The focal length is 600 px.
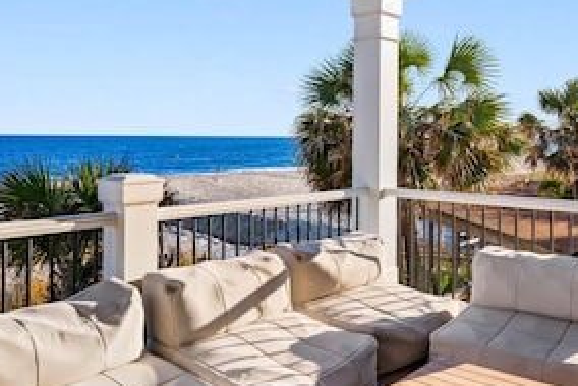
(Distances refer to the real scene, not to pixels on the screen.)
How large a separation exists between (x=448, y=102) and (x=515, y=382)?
4.12 m

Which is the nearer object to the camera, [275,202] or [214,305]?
[214,305]

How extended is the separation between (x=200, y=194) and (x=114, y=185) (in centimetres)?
1789

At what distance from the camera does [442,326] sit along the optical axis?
3.57m

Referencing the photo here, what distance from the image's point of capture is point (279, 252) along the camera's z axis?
378 centimetres

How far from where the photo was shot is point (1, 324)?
2.38m

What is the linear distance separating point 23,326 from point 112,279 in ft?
2.60

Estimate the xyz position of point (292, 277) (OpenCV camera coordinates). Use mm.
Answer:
(15, 506, 3743)

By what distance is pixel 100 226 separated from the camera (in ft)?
10.7

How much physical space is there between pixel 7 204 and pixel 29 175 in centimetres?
24

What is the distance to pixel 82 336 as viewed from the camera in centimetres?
255

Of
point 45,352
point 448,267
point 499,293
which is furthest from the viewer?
point 448,267

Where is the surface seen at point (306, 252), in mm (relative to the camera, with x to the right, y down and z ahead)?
(105, 367, 3839)

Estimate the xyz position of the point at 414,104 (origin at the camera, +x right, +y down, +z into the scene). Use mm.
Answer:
(1309, -945, 6231)

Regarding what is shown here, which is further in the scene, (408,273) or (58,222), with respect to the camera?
(408,273)

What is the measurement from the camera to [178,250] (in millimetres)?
4069

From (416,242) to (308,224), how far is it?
3.16 ft

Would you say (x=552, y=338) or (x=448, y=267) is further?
(x=448, y=267)

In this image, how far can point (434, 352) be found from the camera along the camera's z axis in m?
3.27

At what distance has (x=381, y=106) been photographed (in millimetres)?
4988

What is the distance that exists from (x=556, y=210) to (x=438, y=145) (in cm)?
201

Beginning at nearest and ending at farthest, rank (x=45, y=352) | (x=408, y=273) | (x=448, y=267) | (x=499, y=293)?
(x=45, y=352) < (x=499, y=293) < (x=408, y=273) < (x=448, y=267)

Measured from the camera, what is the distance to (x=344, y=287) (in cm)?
399
